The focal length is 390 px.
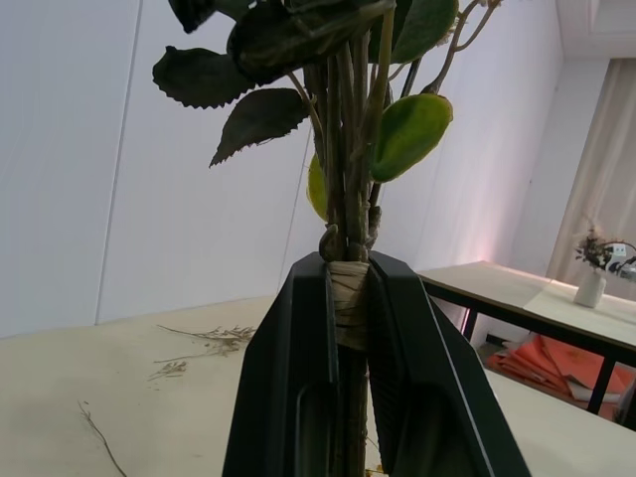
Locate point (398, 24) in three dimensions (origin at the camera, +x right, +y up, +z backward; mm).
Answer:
(19, 49, -89)

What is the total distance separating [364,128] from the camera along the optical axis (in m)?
0.090

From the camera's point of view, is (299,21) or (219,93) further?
(219,93)

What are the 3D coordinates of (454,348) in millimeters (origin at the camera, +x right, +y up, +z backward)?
(23, -18, -65)

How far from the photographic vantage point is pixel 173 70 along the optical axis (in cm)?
10.0

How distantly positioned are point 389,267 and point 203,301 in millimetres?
630

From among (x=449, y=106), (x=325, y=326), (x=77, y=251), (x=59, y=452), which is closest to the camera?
(x=325, y=326)

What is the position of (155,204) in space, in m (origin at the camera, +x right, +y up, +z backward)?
(-0.227, 0.049, -0.553)

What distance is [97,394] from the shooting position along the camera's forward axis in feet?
1.200

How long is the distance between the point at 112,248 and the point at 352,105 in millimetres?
523

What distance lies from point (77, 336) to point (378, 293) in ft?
1.590

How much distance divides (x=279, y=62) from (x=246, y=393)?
64 mm

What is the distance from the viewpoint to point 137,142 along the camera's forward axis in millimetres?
508

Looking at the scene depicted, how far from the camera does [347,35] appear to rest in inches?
3.25

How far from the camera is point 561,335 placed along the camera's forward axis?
1.007 meters

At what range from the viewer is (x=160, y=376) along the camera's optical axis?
0.418 metres

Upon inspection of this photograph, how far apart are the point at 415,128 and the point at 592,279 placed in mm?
1479

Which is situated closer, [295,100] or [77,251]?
[295,100]

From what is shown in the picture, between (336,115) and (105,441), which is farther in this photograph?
(105,441)

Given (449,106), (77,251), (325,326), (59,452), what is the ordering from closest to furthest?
1. (325,326)
2. (449,106)
3. (59,452)
4. (77,251)

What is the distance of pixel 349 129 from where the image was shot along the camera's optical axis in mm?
92

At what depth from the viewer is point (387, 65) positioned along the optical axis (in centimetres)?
8.8

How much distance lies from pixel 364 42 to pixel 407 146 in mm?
25
